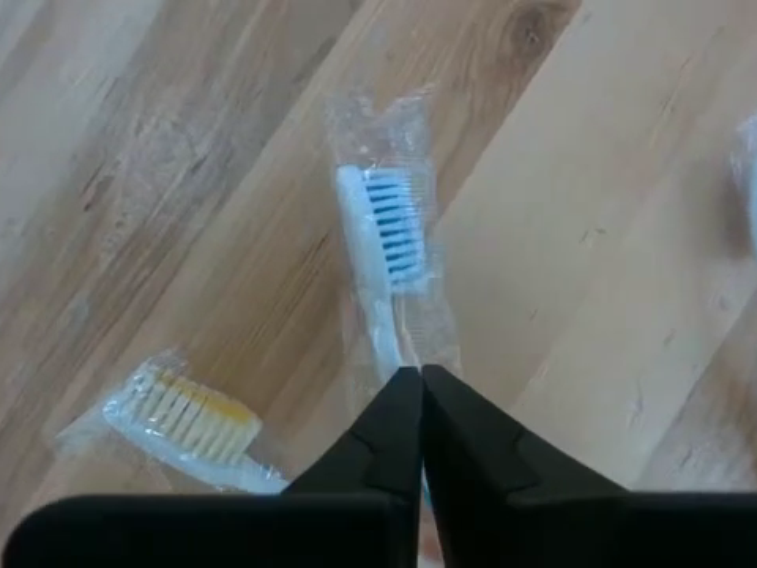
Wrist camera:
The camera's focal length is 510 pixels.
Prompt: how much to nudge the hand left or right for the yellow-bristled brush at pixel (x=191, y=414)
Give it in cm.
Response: left 5.1 cm

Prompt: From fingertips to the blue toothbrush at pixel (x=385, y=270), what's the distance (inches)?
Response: 1.0 in

